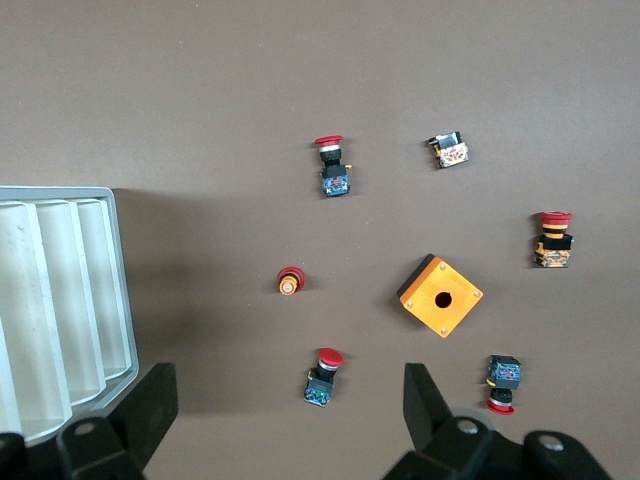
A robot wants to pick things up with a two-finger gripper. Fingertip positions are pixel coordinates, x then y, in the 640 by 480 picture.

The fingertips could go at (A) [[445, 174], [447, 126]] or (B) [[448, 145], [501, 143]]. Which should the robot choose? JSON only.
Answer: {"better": "A", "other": "finger_hits_object"}

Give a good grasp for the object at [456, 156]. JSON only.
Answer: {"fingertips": [[426, 158], [466, 141]]}

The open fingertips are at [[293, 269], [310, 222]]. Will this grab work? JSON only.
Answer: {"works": false, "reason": "misses"}

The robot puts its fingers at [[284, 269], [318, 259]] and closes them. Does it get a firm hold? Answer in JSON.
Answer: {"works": false, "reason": "finger_hits_object"}

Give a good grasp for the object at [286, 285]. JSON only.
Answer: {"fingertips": [[286, 296], [295, 264]]}

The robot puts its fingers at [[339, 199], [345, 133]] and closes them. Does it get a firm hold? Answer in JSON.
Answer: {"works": true}

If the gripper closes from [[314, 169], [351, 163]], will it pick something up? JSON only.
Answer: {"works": true}

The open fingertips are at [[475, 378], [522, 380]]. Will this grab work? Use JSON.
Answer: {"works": true}

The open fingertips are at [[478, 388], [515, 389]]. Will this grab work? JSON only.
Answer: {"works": true}

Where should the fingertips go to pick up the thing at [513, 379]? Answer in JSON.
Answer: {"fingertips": [[485, 407], [508, 352]]}

